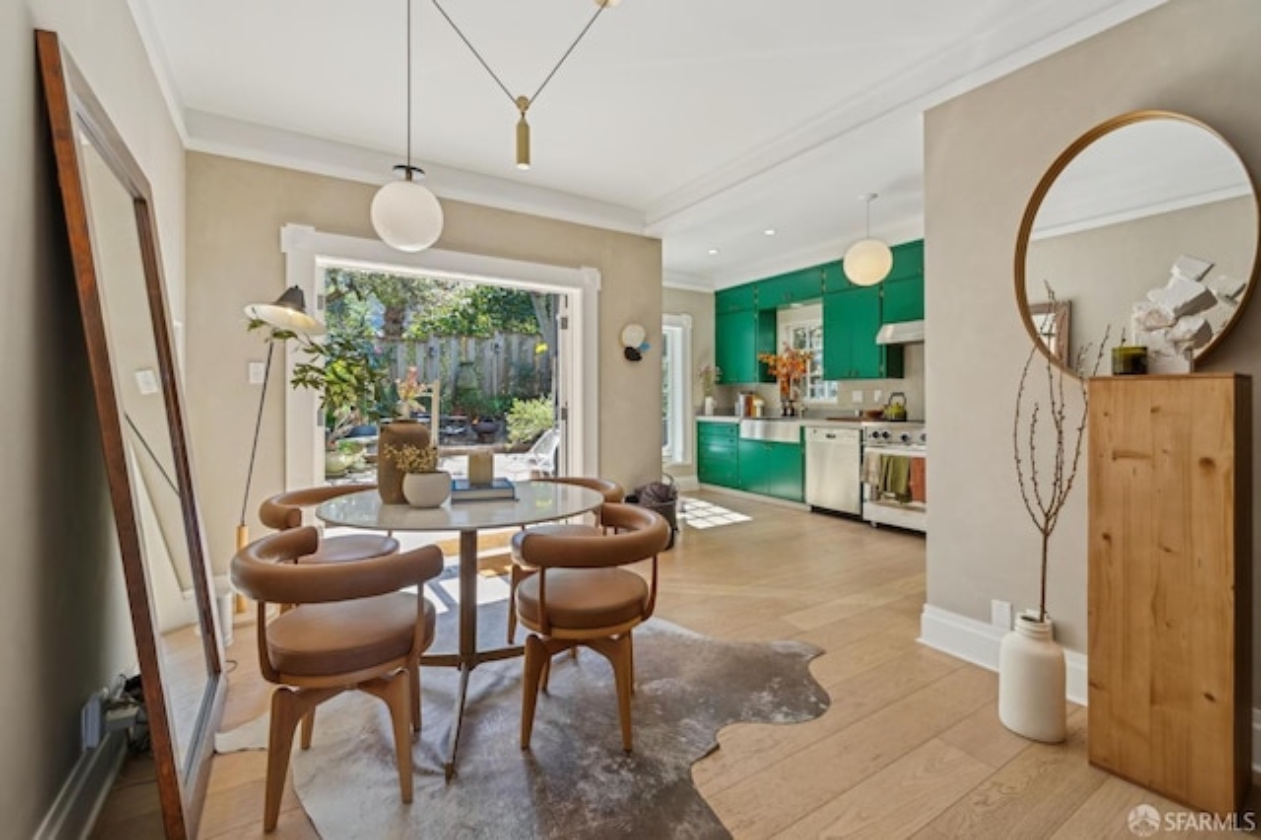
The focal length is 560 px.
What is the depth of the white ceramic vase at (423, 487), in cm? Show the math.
Opposite edges: (402, 489), (450, 489)
Actual span ≈ 17.8 cm
Span in the image = 450 - 402 = 48 px
Depth = focal length * actual span / span in the image = 560 * 17.8 / 48 = 207.7 cm
